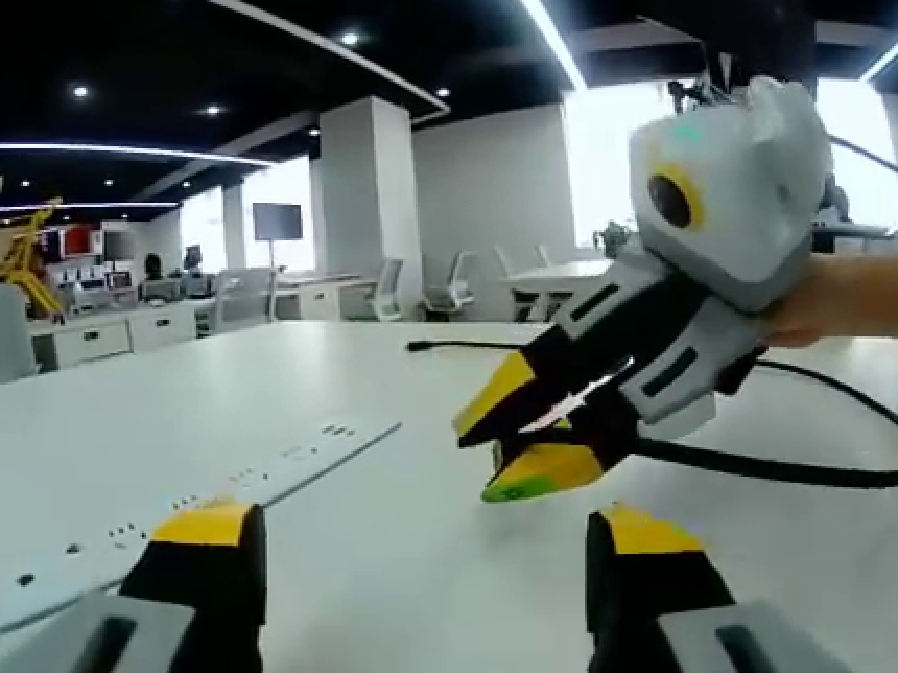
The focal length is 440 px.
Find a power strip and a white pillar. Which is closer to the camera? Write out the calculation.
Power strip: at (95, 559), depth ≈ 14.0 cm
White pillar: at (368, 180), depth ≈ 399.3 cm
Comparison: 14.0 < 399.3
Closer to the camera: power strip
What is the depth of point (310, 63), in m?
3.393
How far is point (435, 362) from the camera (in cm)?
51.9
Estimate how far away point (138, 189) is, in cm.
547.9
